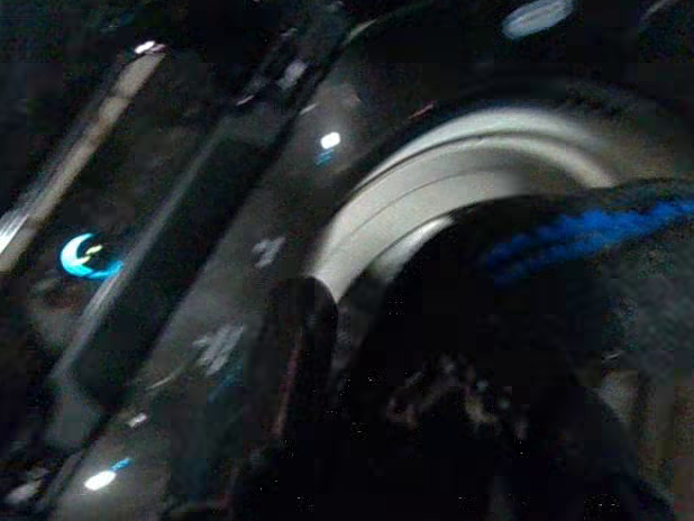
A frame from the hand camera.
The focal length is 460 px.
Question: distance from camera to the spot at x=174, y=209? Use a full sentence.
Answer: Along the camera's viewing axis, the spot at x=174, y=209 is 14.9 in out.

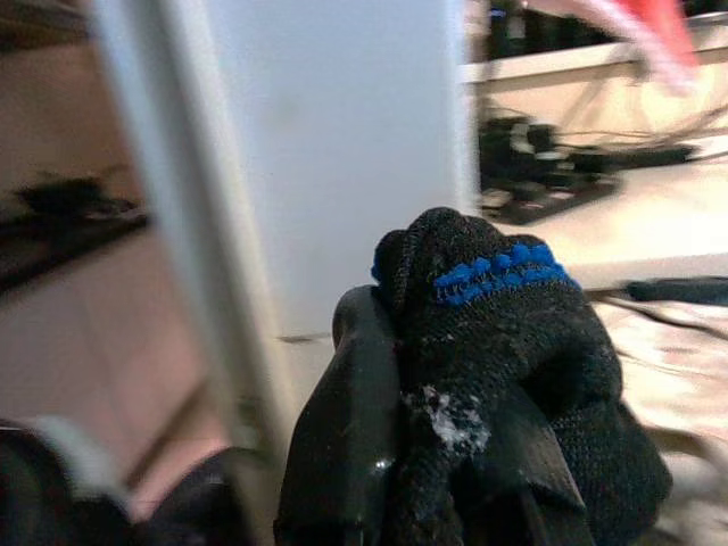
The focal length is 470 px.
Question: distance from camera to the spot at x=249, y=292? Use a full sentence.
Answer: Along the camera's viewing axis, the spot at x=249, y=292 is 11.2 in out.

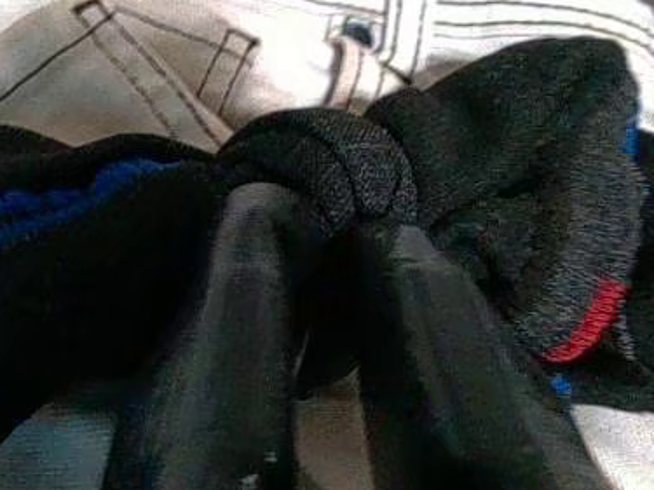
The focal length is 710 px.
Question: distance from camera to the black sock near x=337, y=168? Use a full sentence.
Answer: Along the camera's viewing axis, the black sock near x=337, y=168 is 3.9 in out.

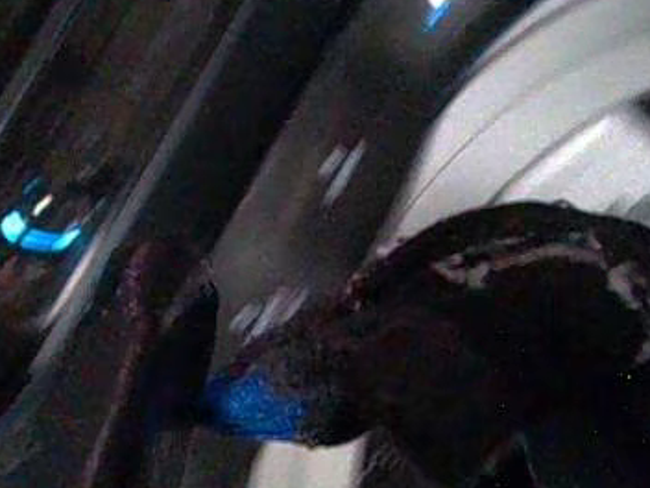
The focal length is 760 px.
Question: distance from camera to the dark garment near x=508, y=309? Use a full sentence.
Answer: Along the camera's viewing axis, the dark garment near x=508, y=309 is 2.5 in out.

